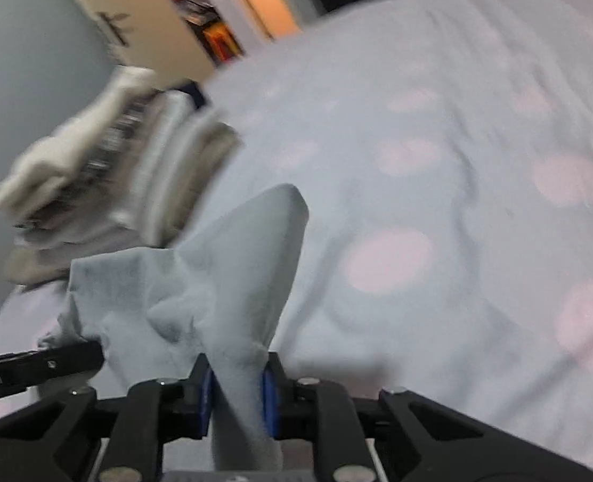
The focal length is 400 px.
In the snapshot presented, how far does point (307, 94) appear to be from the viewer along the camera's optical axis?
707 millimetres

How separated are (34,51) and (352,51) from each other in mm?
1507

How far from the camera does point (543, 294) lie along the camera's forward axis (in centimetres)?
22.9

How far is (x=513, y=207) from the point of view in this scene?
11.60 inches

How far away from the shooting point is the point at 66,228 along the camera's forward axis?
489 mm

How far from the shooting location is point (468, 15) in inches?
27.46

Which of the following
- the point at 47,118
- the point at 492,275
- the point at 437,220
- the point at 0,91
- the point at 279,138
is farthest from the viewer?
the point at 47,118

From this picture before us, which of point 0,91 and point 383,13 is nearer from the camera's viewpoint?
point 383,13

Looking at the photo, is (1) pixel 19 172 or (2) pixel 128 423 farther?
(1) pixel 19 172

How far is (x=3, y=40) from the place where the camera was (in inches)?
48.37

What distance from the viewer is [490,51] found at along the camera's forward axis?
0.527 meters

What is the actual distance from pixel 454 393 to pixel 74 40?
6.900ft

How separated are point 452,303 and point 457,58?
47.5cm

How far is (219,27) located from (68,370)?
11.750ft

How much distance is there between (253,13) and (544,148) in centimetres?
321.2

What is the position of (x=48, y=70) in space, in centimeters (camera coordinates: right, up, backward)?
(-111.3, 82.9, -144.9)

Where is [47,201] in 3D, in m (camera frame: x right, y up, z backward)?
(-0.320, 0.058, -0.438)

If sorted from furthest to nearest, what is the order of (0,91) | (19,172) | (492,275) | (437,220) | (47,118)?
1. (47,118)
2. (0,91)
3. (19,172)
4. (437,220)
5. (492,275)

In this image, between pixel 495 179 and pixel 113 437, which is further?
pixel 495 179

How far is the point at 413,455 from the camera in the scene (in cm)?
6.3

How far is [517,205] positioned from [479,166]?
7.0cm

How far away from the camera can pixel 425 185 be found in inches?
14.39

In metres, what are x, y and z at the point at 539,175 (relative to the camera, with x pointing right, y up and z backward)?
(0.222, 0.062, -0.306)
